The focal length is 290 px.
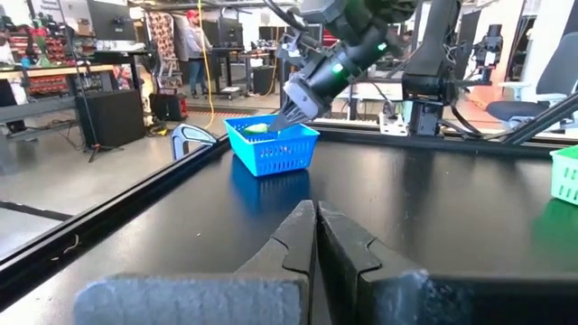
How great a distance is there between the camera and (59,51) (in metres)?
3.035

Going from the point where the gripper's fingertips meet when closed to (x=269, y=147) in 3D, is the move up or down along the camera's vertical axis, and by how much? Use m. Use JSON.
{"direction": "up", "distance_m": 0.043}

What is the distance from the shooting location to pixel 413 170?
0.449 metres

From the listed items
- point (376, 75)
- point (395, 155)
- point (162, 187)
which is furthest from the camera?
point (376, 75)

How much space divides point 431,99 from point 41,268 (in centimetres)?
58.1

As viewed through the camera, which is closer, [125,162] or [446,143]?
[446,143]

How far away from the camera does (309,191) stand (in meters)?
0.381

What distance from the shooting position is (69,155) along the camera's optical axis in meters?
2.935

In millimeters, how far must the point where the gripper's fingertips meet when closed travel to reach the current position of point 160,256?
210

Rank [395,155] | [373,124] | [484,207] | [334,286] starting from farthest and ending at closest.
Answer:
[373,124] → [395,155] → [484,207] → [334,286]

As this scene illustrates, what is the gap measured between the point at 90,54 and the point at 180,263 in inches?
157.87

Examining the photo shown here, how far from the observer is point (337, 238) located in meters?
0.074

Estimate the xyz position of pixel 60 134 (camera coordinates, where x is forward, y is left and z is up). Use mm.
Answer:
(3573, 2850, 382)

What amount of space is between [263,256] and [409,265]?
0.031 m

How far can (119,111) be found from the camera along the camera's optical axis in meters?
3.259

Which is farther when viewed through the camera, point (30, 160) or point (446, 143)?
point (30, 160)

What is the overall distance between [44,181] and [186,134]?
103.75 inches

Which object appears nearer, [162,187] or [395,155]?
[162,187]

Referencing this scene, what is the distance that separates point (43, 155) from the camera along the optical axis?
115.36 inches

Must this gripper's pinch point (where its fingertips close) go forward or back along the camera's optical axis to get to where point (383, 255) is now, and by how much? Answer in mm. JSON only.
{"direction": "back", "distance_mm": 44}

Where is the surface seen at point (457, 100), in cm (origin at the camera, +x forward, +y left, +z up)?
(52.2, -29.9, 11.6)

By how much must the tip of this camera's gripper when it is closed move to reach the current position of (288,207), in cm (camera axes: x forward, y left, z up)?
(23.4, 1.3, -3.0)

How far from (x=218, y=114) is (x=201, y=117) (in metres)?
0.239

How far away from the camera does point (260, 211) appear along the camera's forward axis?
1.101 ft

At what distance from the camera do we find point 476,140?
0.528m

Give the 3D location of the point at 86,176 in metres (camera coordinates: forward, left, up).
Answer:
(2.474, 1.747, -0.098)

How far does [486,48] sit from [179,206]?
1.441 meters
